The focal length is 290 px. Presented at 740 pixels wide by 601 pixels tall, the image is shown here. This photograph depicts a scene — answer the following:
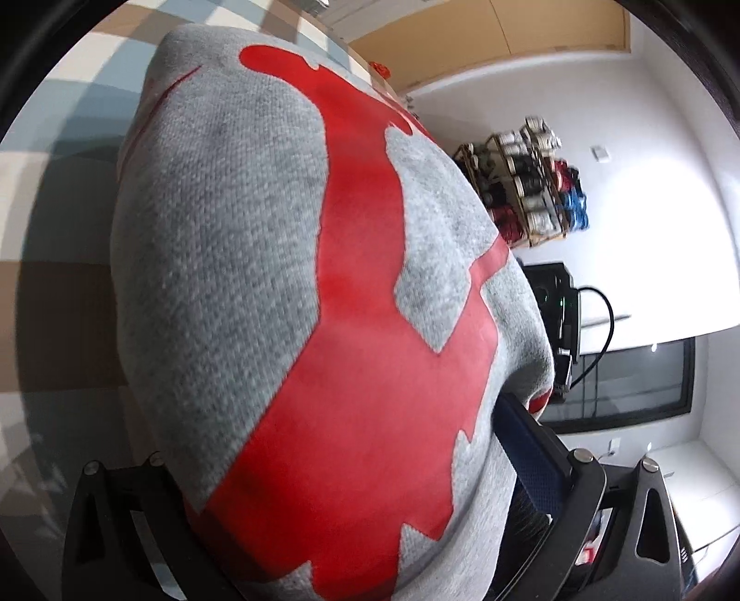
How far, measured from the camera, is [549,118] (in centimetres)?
123.1

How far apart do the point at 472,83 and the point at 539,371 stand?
92.39 inches

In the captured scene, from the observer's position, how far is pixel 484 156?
1.246 m

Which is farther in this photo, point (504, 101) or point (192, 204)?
point (504, 101)

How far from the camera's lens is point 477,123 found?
4.952ft

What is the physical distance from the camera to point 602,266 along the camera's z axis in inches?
44.57

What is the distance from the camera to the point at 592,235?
1.161m

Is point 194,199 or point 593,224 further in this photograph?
point 593,224

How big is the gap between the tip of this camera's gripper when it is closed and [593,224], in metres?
1.713

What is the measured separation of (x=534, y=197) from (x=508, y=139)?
1.189 ft

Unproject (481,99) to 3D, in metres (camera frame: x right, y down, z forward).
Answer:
(0.820, -1.547, 1.469)

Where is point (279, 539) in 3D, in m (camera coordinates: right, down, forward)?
(-0.019, 0.048, 0.046)

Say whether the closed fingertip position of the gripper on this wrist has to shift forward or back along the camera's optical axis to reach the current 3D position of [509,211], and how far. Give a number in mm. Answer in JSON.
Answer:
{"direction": "forward", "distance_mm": 1065}

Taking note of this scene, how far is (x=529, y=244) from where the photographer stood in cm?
117.3

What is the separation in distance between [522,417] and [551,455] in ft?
0.067

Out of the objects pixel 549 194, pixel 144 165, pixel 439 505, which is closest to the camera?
pixel 144 165

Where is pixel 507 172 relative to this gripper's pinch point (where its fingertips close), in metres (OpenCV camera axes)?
(0.712, -0.762, 1.054)

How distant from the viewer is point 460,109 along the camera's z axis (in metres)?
1.566

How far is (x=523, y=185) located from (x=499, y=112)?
0.804 meters

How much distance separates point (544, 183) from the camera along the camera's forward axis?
3.567ft

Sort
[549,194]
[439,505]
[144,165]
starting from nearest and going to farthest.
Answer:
[144,165]
[439,505]
[549,194]

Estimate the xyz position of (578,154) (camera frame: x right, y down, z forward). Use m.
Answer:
(1.290, -0.988, 1.162)

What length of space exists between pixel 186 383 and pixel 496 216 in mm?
1455

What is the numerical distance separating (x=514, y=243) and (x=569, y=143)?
36.13 inches

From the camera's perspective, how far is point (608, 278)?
1.116 m

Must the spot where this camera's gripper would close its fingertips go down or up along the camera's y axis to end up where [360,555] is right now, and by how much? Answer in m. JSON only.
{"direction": "down", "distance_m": 0.026}

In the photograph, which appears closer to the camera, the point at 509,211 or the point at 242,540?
the point at 242,540
